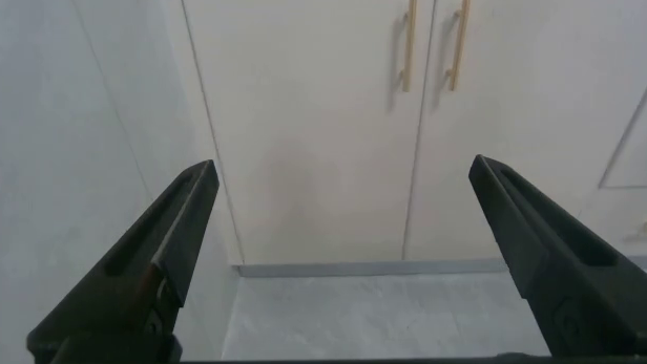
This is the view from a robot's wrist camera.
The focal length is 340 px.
Order point x=407, y=255 and point x=269, y=184 by distance to the camera: which is closest?
=> Point x=269, y=184.
How far from the camera would you say the double cabinet doors located at x=432, y=116 is in centimeters? Round it.
=> 62 centimetres.
How far does point x=272, y=94 lie from the point of view of this shot in centimeters? Round it.
=> 59 centimetres.
Between point x=445, y=188 and point x=393, y=83, what's closest to the camera?
=> Point x=393, y=83.
Could you work out the distance between the double cabinet doors located at x=432, y=116 and point x=445, y=188 in centimeters? Round it.
=> 17 centimetres.
Length of the straight line joining point x=582, y=108 and point x=313, y=64 in centimeters? Round it.
=> 49 centimetres.
Find the distance between point x=582, y=108 and the camera. In centimeters, please. Round it.
=> 62 centimetres.
